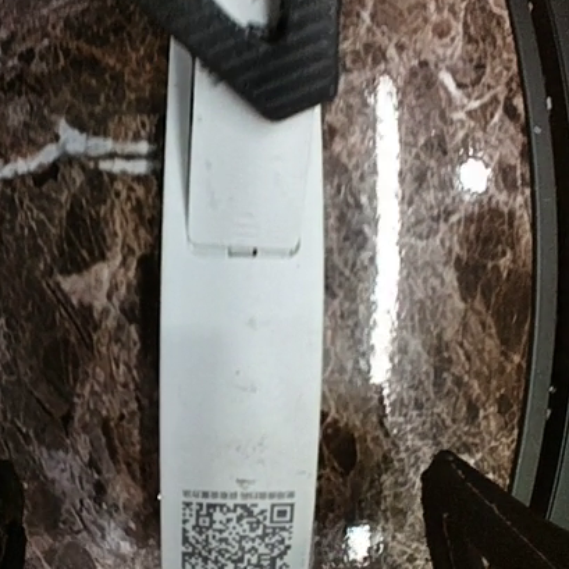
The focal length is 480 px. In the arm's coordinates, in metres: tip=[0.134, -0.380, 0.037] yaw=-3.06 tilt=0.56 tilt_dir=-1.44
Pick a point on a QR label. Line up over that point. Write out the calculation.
QR label: pixel (248, 534)
Going straight down, the gripper lands at: (225, 485)
Offset right in the image: about 0.005 m
Offset up in the image: about -0.013 m
Image right, in the arm's axes = (cos(yaw), sin(yaw)) = (cos(-3.06), sin(-3.06)) = (-0.997, -0.082)
Image up, in the arm's axes = (-sin(yaw), cos(yaw)) = (0.082, -0.997)
Move = offset right * image right + offset up * image up = 0.005 * (-0.997, -0.082) + (-0.013) * (0.082, -0.997) = (-0.006, 0.013) m
Target = tip + move = (0.134, -0.380) + (-0.006, 0.013) = (0.128, -0.367) m
Distance to move = sqrt((-0.006)^2 + 0.013^2) = 0.014 m
Lined up already (within 0.02 m)? 0.014 < 0.02, so yes
